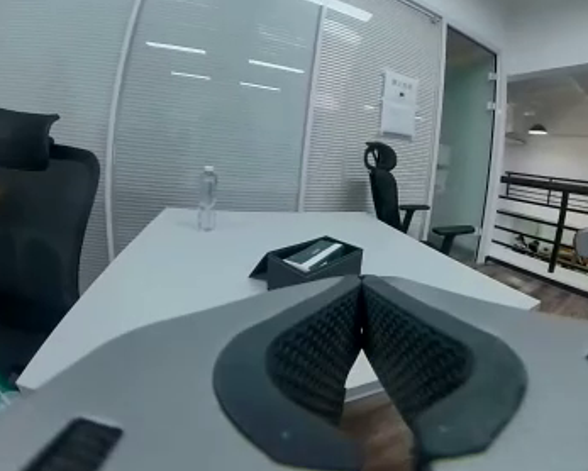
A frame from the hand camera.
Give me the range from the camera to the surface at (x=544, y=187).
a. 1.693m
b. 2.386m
a
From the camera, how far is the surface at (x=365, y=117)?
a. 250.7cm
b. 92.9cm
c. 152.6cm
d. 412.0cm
c
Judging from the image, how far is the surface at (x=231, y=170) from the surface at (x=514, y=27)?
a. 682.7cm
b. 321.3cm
b
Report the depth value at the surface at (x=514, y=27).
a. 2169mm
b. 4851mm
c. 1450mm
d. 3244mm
c
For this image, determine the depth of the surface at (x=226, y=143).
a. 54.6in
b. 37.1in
a
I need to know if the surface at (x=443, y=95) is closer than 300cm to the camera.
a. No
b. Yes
b
